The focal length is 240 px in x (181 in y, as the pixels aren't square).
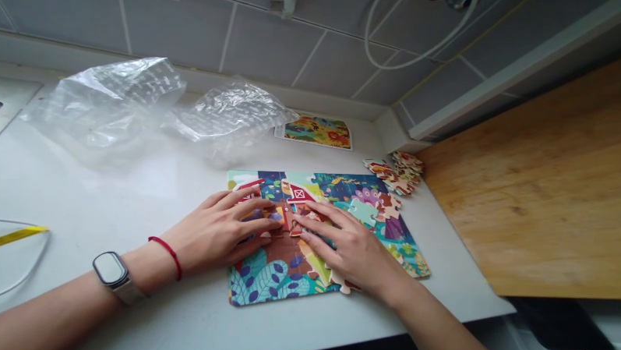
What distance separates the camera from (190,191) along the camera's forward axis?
1.069ft

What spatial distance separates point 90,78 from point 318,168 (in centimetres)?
38.2

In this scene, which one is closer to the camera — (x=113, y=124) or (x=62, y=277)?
(x=62, y=277)

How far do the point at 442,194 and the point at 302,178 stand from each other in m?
0.310

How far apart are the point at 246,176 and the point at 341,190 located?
0.178m

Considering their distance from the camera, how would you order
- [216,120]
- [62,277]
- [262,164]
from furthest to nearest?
[262,164], [216,120], [62,277]

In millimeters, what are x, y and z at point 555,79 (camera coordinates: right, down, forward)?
(380, -202, 428)

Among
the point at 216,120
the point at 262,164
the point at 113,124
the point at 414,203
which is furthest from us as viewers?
the point at 414,203

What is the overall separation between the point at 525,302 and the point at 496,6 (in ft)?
2.359

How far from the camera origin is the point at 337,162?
0.497m

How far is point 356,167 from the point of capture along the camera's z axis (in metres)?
0.512

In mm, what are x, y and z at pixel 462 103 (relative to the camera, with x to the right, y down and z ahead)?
(275, -175, 479)

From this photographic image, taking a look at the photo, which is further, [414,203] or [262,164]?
[414,203]

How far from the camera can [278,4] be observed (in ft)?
1.027

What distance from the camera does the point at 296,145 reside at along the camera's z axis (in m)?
0.478

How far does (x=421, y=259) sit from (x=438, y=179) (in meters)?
0.227

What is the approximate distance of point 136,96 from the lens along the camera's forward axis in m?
0.271

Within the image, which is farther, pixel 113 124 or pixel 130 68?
pixel 113 124

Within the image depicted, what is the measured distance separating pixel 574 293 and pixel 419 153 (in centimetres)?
35.4

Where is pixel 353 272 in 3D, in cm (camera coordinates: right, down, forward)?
(4.8, 15.2, 31.4)

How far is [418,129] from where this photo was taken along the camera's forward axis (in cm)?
54.1

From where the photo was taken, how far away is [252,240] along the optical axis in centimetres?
31.1

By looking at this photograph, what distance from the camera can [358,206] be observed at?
1.470 feet
